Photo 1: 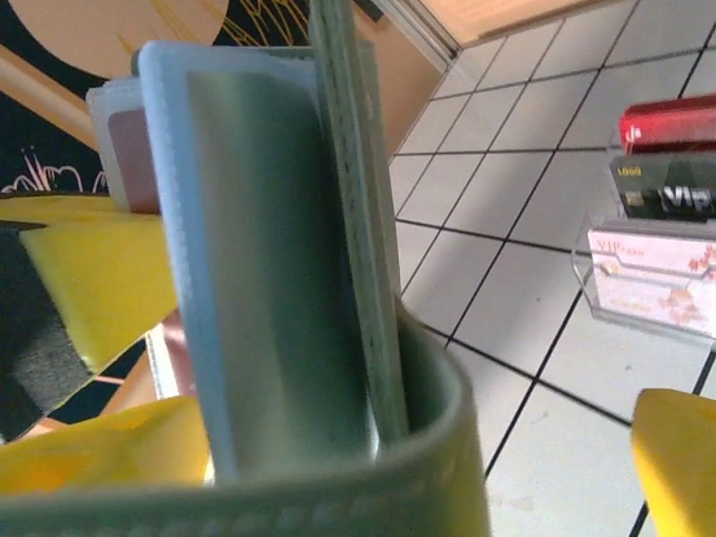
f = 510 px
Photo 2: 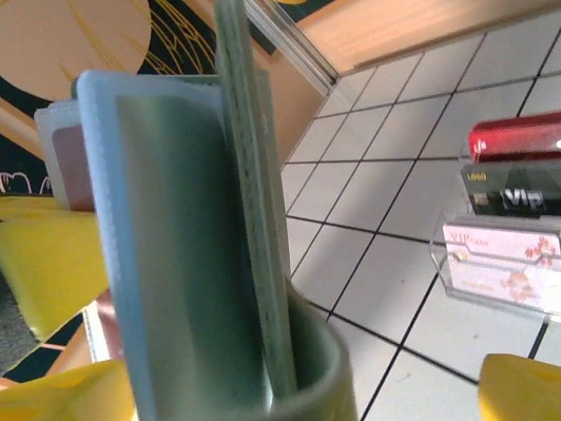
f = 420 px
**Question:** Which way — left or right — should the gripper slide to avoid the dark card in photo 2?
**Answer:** left

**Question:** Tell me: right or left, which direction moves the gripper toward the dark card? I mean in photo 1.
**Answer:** right

